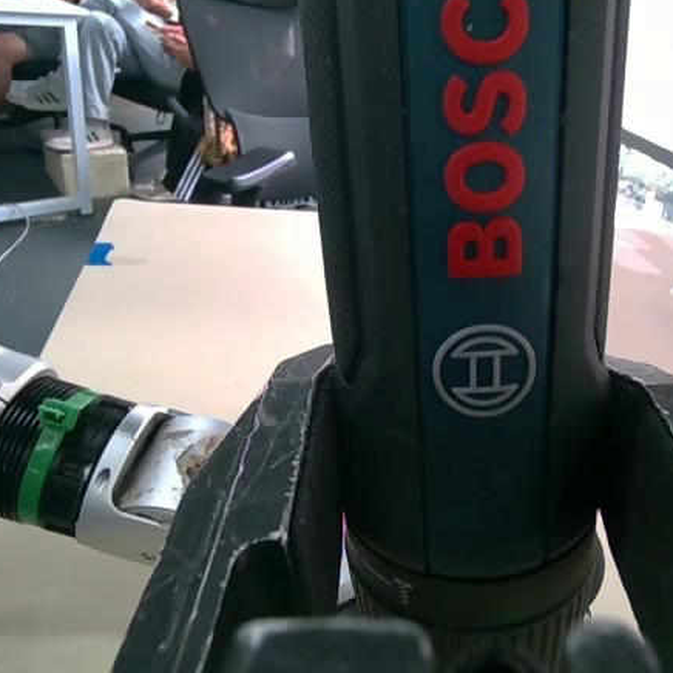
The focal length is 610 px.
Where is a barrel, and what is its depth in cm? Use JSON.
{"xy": [468, 240], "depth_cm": 6.3}
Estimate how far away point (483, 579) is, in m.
0.078
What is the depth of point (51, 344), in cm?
41.4
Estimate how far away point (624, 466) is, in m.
0.077
